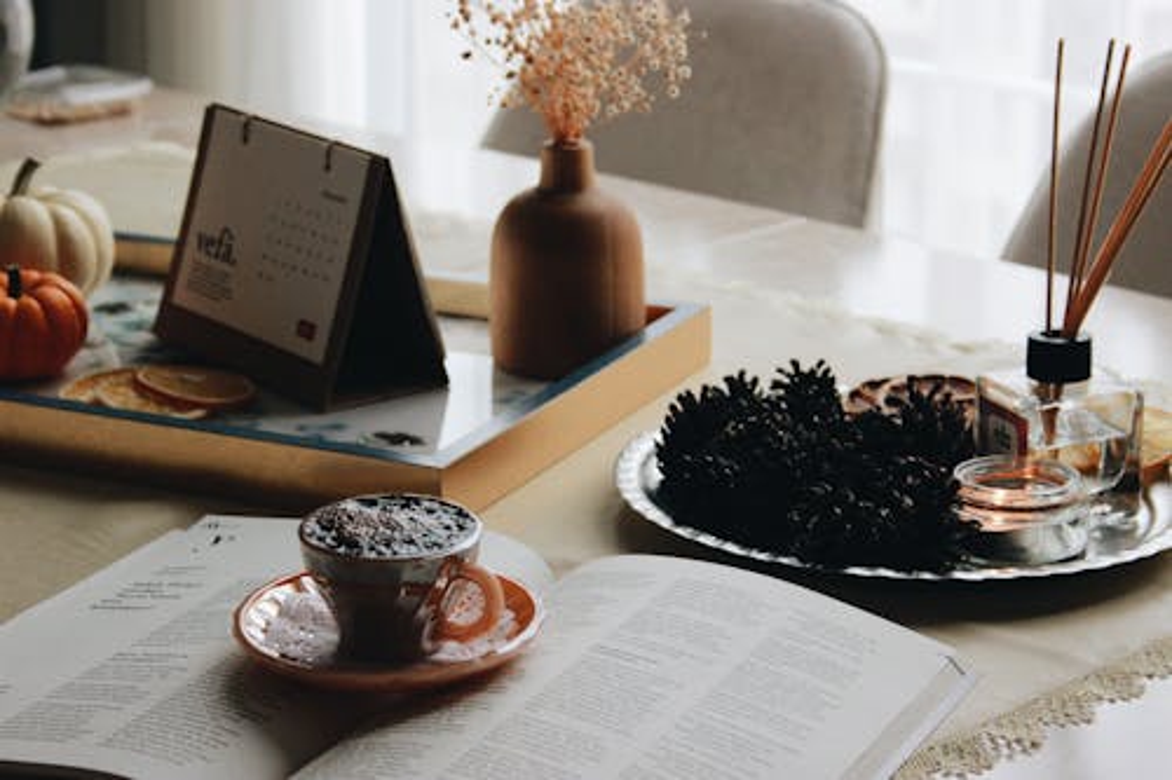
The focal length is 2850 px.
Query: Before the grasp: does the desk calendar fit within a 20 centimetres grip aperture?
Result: yep
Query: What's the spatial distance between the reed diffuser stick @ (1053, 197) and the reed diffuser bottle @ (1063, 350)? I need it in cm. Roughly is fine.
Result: roughly 7 centimetres
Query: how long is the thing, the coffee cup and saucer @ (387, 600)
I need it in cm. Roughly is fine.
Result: roughly 12 centimetres
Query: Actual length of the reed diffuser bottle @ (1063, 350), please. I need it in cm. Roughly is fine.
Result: roughly 21 centimetres
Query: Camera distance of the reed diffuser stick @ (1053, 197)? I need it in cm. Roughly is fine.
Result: roughly 127 centimetres
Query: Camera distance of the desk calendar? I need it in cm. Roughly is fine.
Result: roughly 148 centimetres
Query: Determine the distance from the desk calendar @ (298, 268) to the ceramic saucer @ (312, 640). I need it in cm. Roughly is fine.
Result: roughly 36 centimetres
